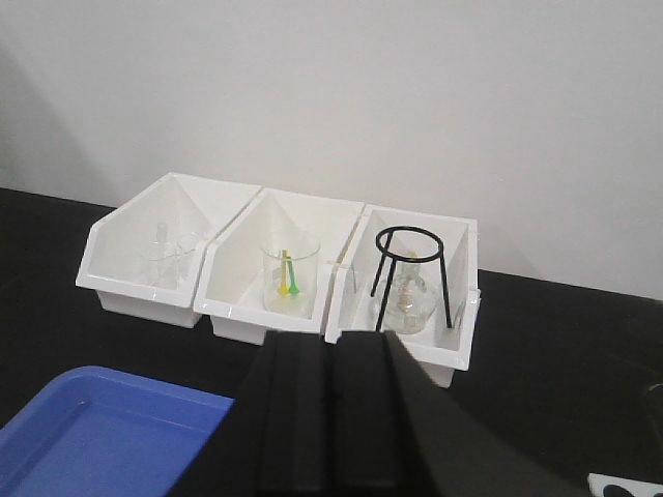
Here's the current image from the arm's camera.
Not the pixel distance, the real one: how far is the spot at (178, 204) from the spot at (461, 246)? 16.8 inches
Tell me the distance from the camera to the spot at (269, 479). 2.8 inches
Find out if the spot at (415, 245) is farther than 20 inches from the camera
True or false? true
The spot at (517, 337) is how far from the camera? 26.2 inches
Is the spot at (638, 347) less than 14 inches out from the lens? True or false? false
Between the spot at (178, 204) and the spot at (461, 246), which is at greater depth? the spot at (178, 204)
Camera-to-spot at (622, 251) range? 29.0 inches
